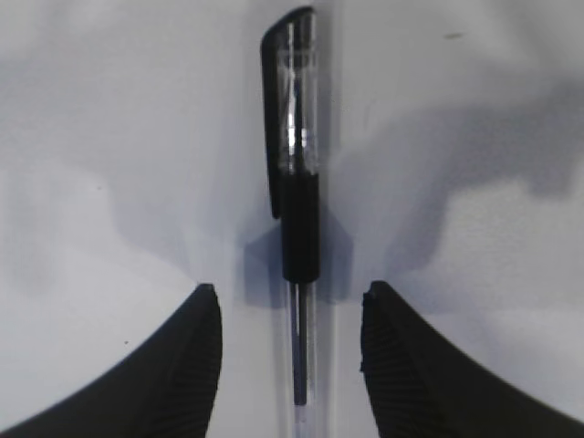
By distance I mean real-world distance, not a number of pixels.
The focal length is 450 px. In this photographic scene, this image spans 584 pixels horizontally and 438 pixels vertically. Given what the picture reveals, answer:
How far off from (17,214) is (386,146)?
106 millimetres

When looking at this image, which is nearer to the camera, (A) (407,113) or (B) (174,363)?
(B) (174,363)

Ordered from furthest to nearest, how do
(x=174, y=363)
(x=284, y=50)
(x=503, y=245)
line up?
(x=503, y=245), (x=284, y=50), (x=174, y=363)

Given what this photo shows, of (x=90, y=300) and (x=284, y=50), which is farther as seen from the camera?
(x=90, y=300)

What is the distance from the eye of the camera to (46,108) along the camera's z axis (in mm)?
117

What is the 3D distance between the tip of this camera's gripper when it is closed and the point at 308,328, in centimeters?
2.0

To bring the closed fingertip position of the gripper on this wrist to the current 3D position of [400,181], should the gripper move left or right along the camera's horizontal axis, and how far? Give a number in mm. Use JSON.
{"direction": "right", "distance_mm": 29}

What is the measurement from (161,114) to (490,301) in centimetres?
10.3

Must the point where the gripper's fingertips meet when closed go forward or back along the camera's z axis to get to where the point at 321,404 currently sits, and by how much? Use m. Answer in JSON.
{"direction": "forward", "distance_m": 0.026}

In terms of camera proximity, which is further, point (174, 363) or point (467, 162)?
point (467, 162)

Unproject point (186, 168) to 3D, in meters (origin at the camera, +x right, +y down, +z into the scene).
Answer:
(-0.029, -0.009, 0.120)

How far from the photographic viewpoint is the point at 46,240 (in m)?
0.132

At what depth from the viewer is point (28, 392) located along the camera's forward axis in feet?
0.516

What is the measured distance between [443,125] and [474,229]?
30mm

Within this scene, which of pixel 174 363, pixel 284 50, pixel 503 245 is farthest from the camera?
pixel 503 245

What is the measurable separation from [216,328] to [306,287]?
0.031 m

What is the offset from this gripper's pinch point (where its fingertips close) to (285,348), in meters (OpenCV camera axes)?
(-0.002, 0.020, 0.018)

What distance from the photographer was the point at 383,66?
4.16 inches

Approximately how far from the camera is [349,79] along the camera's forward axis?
0.108m

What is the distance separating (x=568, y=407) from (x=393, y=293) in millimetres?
79

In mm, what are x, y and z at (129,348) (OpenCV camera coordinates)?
(-53, 47, 145)

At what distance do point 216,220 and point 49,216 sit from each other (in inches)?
1.92

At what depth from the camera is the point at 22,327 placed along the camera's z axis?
0.146 m

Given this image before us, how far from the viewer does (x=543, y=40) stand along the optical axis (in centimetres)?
10.1

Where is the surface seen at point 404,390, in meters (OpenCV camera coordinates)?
(0.021, 0.035, 0.084)

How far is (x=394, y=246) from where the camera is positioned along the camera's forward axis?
0.123 metres

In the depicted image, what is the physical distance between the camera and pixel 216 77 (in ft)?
0.361
